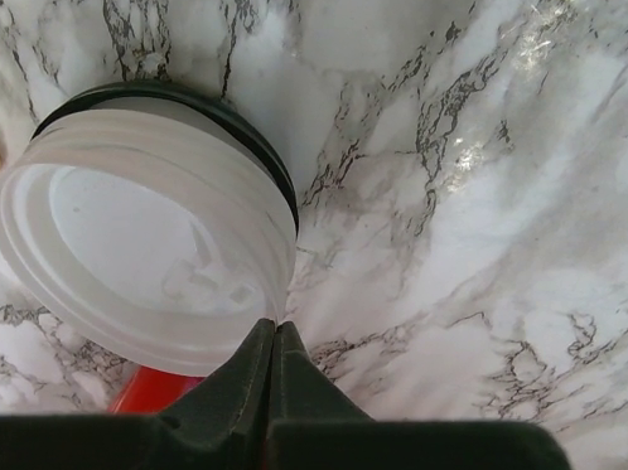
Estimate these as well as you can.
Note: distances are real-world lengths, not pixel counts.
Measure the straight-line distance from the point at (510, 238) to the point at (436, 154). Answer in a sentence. A string stretched from the point at (510, 238) to the point at (436, 154) would measure 4.6 cm.
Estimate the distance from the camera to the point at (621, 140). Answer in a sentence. Looking through the camera, the point at (621, 140) is about 15.6 cm away.
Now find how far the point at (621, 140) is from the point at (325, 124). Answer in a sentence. The direct distance between the point at (325, 124) and the point at (621, 140) works out to 9.1 cm.
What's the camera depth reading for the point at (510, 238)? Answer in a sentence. The distance between the lens and the point at (510, 238) is 18.4 cm.
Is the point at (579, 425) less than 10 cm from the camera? no
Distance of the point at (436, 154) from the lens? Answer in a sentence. Seen from the camera, the point at (436, 154) lies at a depth of 16.7 cm.
